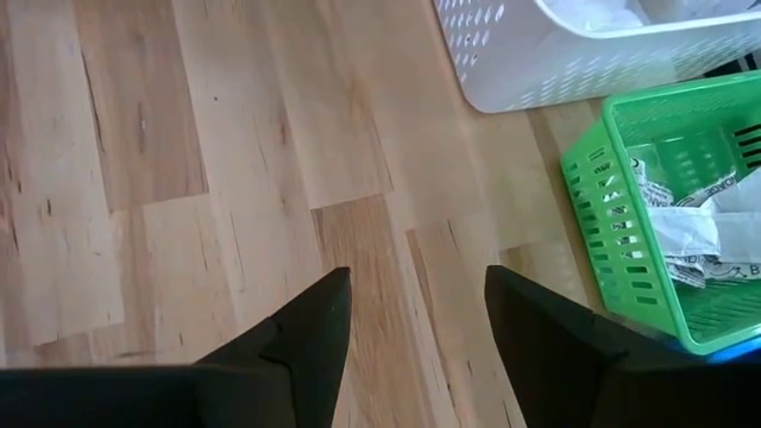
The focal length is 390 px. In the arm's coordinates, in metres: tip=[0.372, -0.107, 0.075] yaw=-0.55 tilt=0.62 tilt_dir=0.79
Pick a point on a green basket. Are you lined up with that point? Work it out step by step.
Green basket: at (618, 238)
Going straight down, the gripper lands at: (383, 292)
Error right in the image ≈ 0.106 m
Error up in the image ≈ 0.024 m
Image right, in the arm's axes = (cos(yaw), sin(yaw)) = (cos(-0.55), sin(-0.55)) = (0.853, -0.523)
Image up, in the arm's axes = (-sin(yaw), cos(yaw)) = (0.523, 0.853)
Move = error right · image right + error up · image up = 0.106 · (0.853, -0.523) + 0.024 · (0.523, 0.853) = (0.103, -0.035) m
New position = tip + move = (0.372, -0.107) + (0.103, -0.035) = (0.475, -0.142) m
Distance to move = √(0.103² + (-0.035)²) = 0.109 m
Lined up (within 0.02 m)? 0.109 ≥ 0.02, so no
